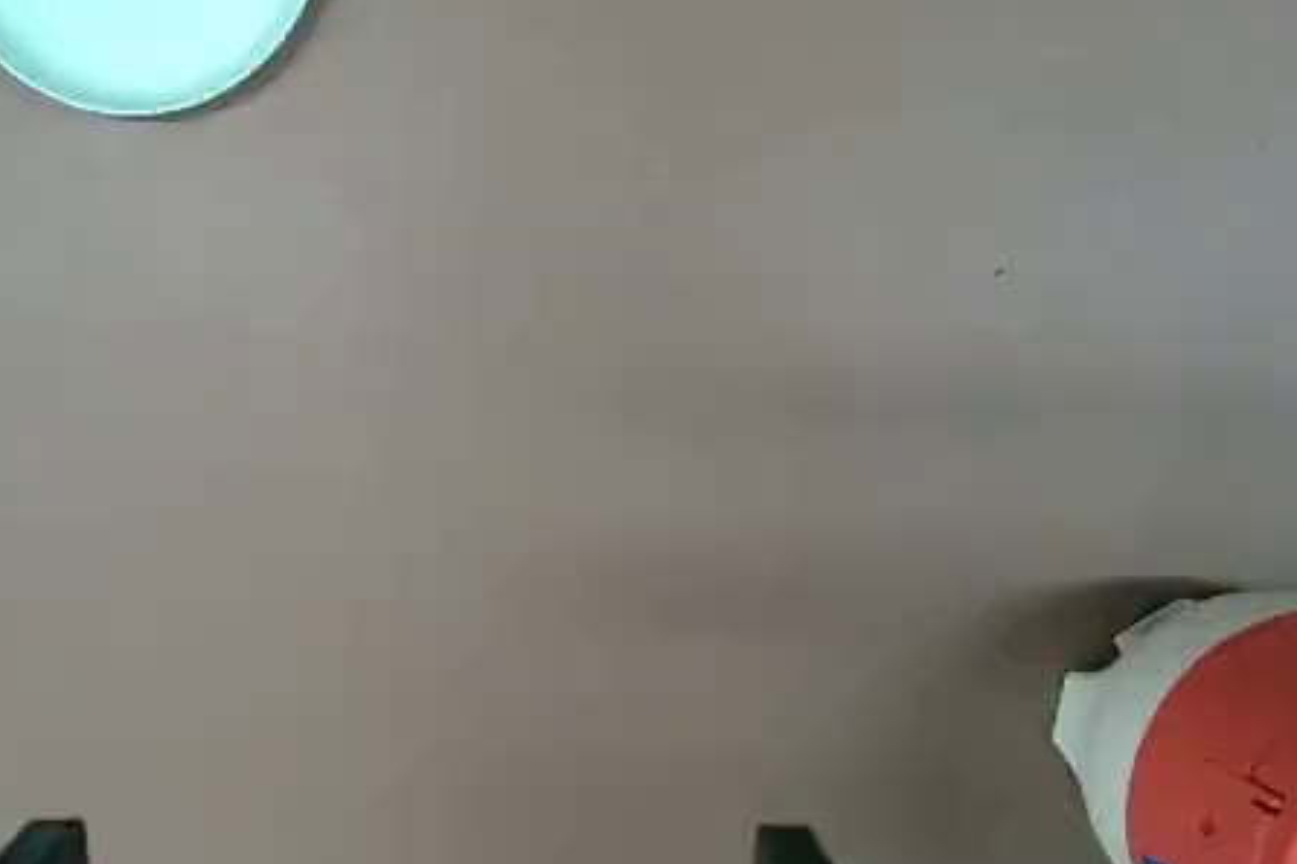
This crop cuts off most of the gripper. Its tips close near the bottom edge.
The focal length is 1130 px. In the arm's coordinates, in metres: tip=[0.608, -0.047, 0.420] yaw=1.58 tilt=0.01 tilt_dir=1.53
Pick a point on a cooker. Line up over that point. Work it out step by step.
Cooker: at (1272, 795)
Going straight down, the gripper lands at: (473, 468)
Gap right in the image ≈ 0.310 m
Gap up in the image ≈ -0.108 m
Image right, in the arm's axes = (cos(yaw), sin(yaw)) = (cos(1.58), sin(1.58)) = (-0.009, 1.000)
Image up, in the arm's axes = (-sin(yaw), cos(yaw)) = (-1.000, -0.009)
Move = gap right · image right + gap up · image up = 0.310 · (-0.009, 1.000) + (-0.108) · (-1.000, -0.009) = (0.105, 0.311) m
Goal = tip + move = (0.608, -0.047) + (0.105, 0.311) = (0.713, 0.264) m
Length of the move = √(0.105² + 0.311²) = 0.328 m
Lined up before the move (within 0.02 m)? 0.328 ≥ 0.02, so no
